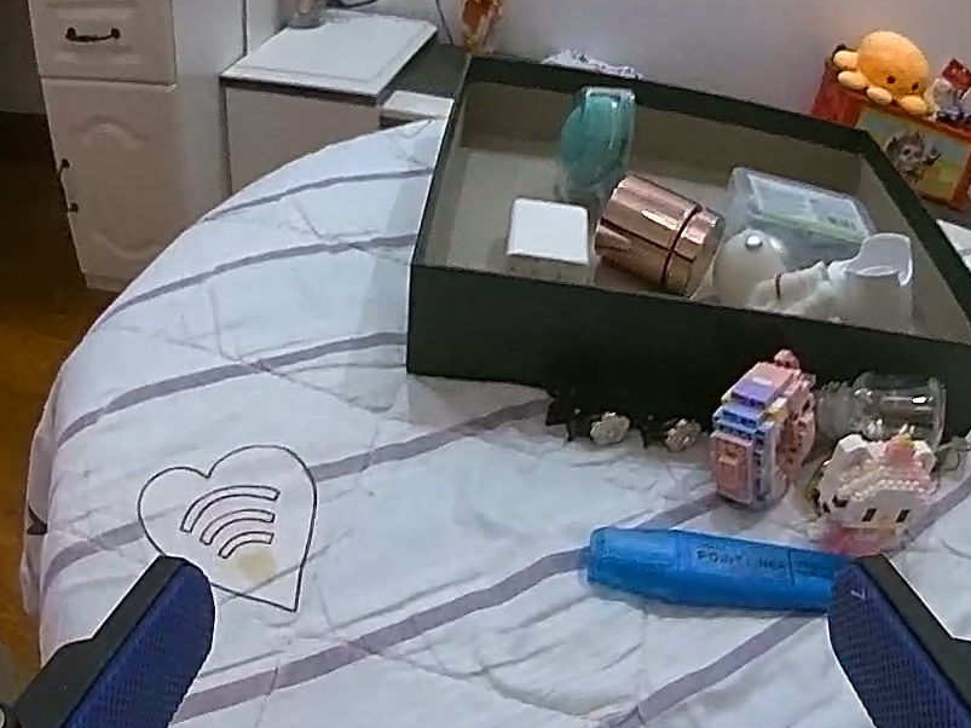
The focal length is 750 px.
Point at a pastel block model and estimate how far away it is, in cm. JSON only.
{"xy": [755, 442], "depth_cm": 25.8}
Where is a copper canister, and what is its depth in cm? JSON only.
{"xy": [658, 244], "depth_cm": 33.9}
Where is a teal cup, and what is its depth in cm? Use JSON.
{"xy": [597, 139], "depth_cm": 38.7}
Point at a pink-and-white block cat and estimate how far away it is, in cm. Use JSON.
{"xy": [876, 490], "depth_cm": 24.0}
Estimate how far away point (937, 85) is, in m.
1.299
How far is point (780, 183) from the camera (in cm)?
41.9
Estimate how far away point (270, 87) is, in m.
1.186
